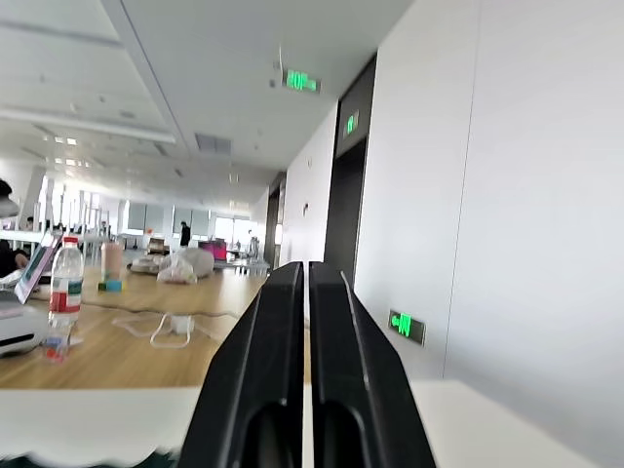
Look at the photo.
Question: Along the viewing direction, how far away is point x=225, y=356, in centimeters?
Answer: Around 6.2 cm

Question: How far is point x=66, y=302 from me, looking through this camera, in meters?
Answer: Around 0.688 m

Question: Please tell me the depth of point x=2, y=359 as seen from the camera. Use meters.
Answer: Around 0.507 m

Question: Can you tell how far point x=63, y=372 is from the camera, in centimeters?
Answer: Around 49.5 cm

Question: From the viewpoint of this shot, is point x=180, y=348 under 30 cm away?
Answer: No

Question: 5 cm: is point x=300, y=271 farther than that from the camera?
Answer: Yes

